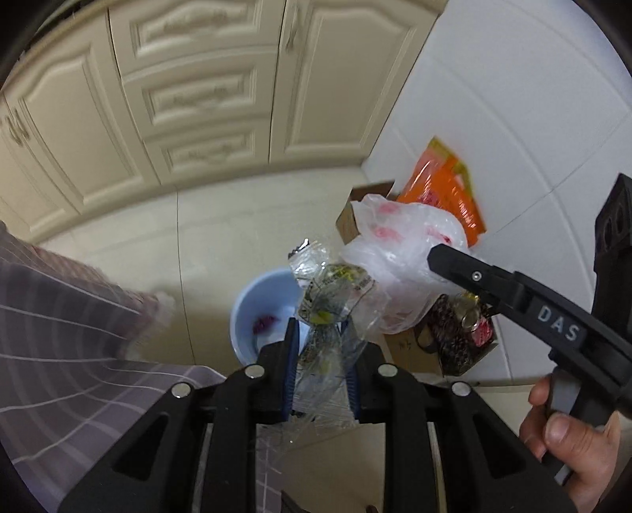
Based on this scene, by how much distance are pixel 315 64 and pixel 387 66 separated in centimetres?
22.3

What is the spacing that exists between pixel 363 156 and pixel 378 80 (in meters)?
0.377

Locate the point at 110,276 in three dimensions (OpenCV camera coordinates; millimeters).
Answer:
(-743, 46, 635)

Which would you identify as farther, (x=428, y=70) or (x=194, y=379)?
(x=428, y=70)

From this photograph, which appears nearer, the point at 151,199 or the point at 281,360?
the point at 281,360

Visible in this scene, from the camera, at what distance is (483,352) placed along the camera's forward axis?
532 millimetres

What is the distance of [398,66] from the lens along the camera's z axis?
524 millimetres

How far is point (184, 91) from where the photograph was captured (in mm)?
435

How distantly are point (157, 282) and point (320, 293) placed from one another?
0.774 metres

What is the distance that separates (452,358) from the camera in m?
0.569

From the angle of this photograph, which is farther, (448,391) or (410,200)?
(410,200)

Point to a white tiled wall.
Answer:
[513, 118]

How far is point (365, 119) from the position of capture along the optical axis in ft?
2.418

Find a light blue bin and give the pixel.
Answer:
(256, 307)

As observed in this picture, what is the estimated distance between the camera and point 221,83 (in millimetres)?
460

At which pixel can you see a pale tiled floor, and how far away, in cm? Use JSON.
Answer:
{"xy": [221, 229], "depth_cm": 78.8}

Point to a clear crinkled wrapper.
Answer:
(327, 292)

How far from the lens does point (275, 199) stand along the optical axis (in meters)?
0.873

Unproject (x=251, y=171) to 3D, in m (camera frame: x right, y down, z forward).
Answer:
(-0.245, -0.345, 0.835)

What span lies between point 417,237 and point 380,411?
10.9cm

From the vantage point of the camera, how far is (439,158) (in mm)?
539

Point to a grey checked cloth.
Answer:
(59,334)
